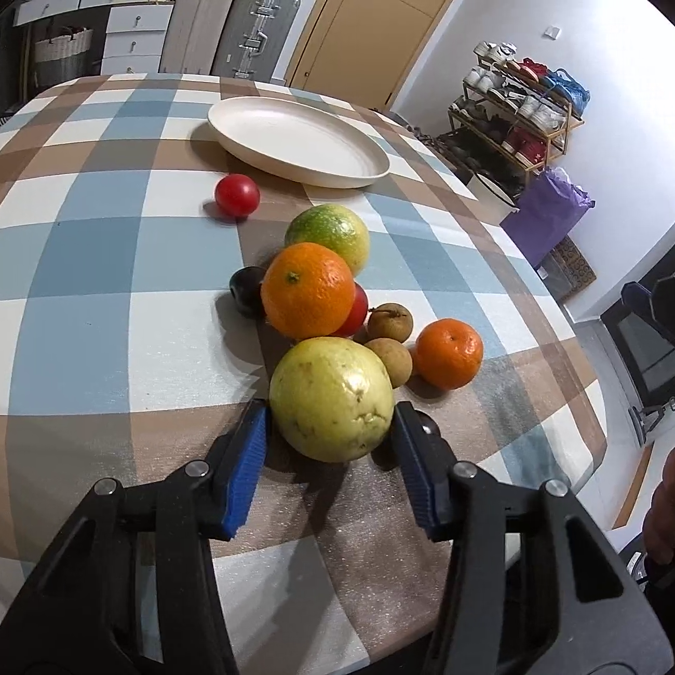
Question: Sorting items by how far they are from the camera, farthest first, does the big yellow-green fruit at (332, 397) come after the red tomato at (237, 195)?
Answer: yes

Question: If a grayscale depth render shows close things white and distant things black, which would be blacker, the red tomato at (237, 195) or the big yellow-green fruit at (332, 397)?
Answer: the red tomato

